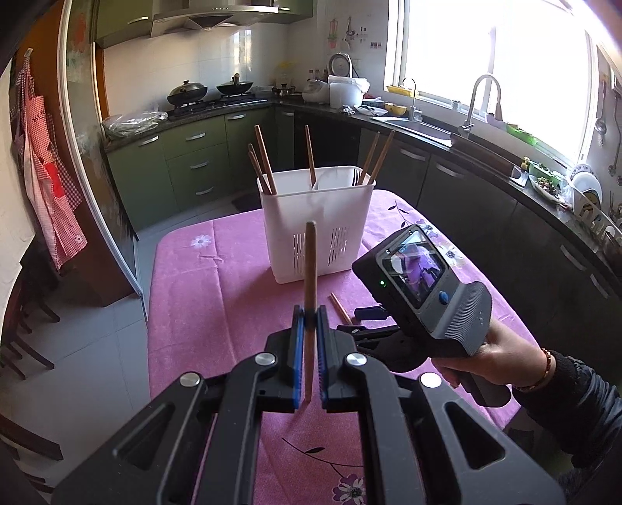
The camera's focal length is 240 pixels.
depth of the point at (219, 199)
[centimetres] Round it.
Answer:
Its depth is about 182 cm.
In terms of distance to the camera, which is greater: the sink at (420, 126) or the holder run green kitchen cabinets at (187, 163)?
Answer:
The holder run green kitchen cabinets is the more distant one.
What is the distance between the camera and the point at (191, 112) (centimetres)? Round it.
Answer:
It's roughly 136 cm from the lens.
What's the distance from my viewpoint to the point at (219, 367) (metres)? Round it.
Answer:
Maybe 0.26 m.
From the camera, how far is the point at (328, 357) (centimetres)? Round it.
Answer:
Somewhere near 8 cm.
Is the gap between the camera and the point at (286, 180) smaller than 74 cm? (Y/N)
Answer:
Y
